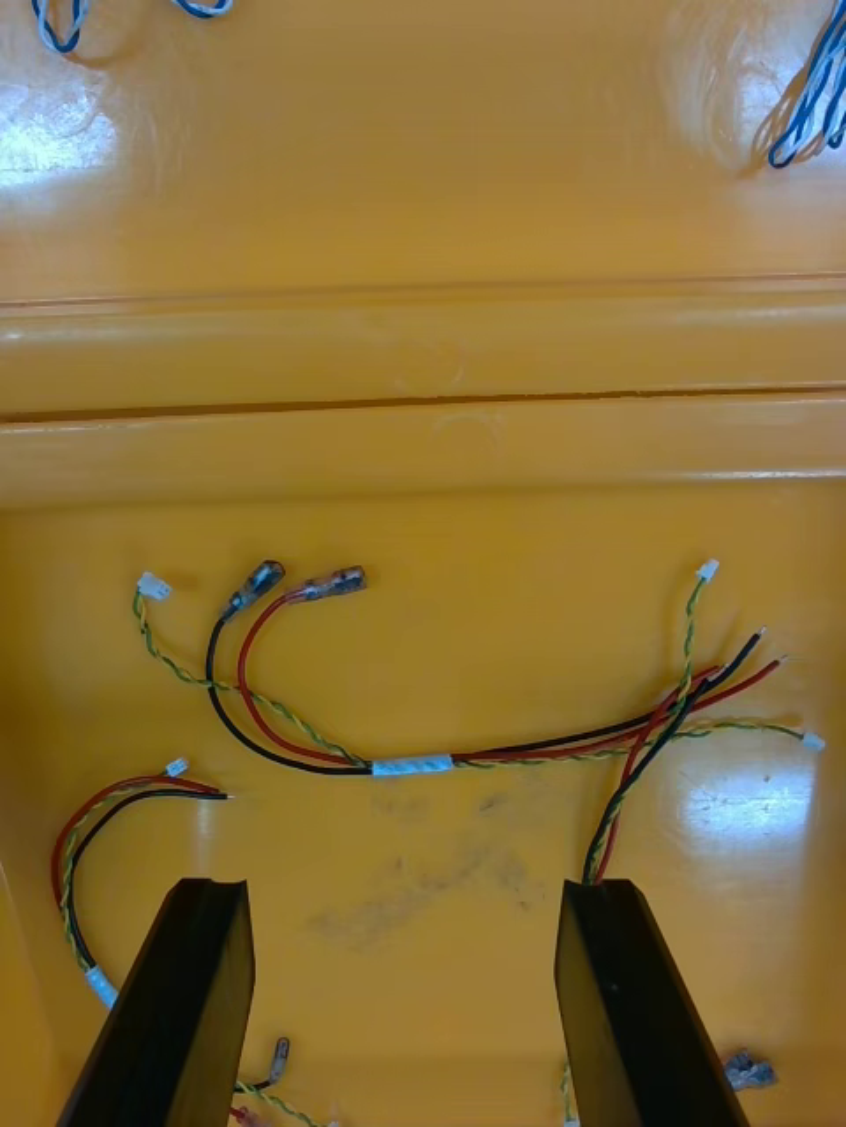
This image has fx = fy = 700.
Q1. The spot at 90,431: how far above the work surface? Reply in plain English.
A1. It's 0.063 meters up.

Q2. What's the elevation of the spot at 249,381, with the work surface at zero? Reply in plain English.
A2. Its height is 0.062 meters.

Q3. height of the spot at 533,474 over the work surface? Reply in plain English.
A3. Its height is 0.063 meters.

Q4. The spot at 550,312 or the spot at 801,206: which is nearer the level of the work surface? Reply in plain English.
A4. It's the spot at 801,206.

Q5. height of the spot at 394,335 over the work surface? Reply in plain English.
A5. Its height is 0.062 meters.

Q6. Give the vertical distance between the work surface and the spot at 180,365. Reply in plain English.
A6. Its height is 0.062 meters.

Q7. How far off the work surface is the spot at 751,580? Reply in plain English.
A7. Its height is 0.000 meters.

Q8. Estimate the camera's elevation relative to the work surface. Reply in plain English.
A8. It's 0.179 meters up.

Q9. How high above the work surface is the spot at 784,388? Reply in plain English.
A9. It's 0.062 meters up.

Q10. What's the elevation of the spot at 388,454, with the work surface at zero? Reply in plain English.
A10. It's 0.063 meters up.

